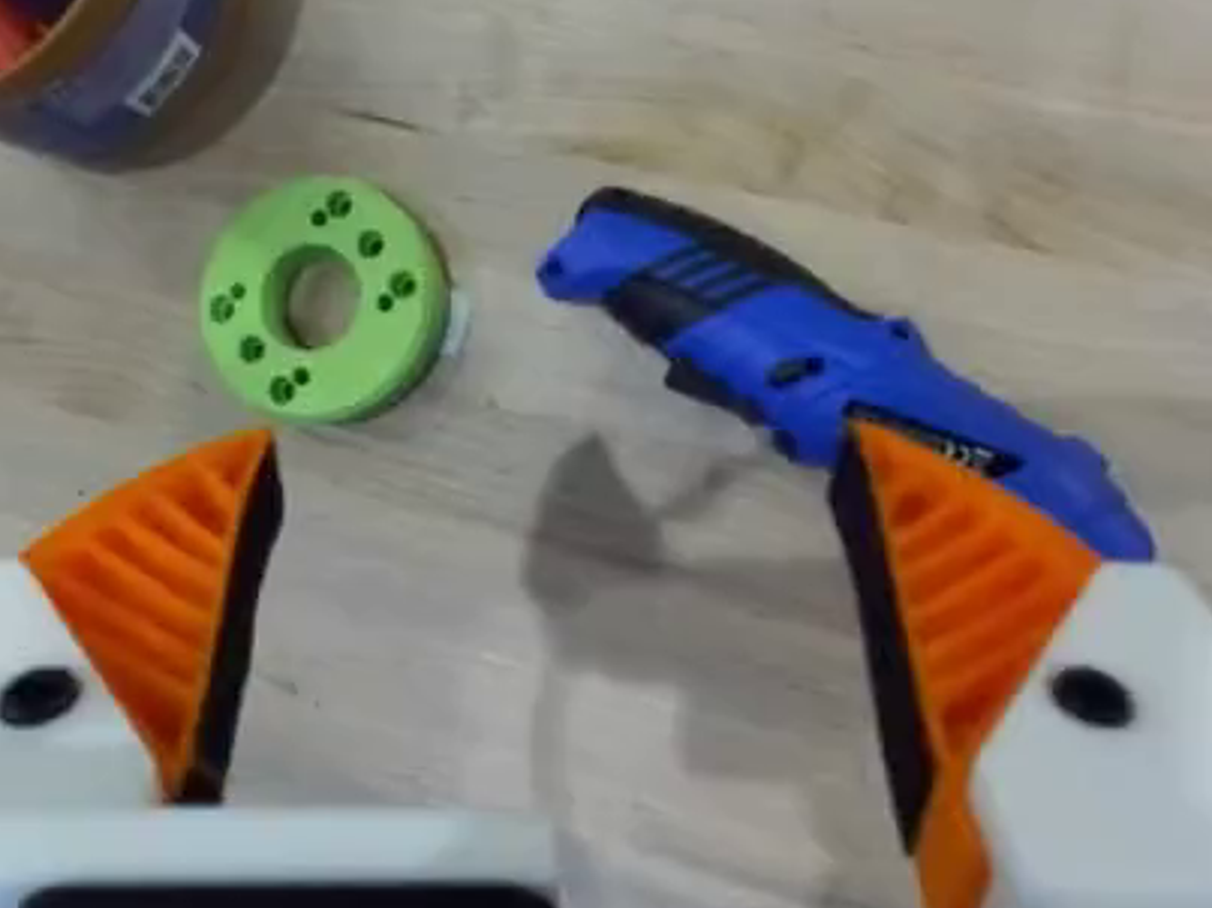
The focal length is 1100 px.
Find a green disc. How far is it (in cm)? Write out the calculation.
Pixel: (314, 220)
Endpoints: (235, 391), (409, 217)
Apparent size = √((409 - 235)² + (391 - 217)²) = 246 px
True size ≈ 8.8 cm
Distance = focal length · true size / apparent size = 1100 · 8.8 / 246 = 39.3 cm
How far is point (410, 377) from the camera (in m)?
0.390
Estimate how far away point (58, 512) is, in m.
0.428
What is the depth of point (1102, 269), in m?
0.356
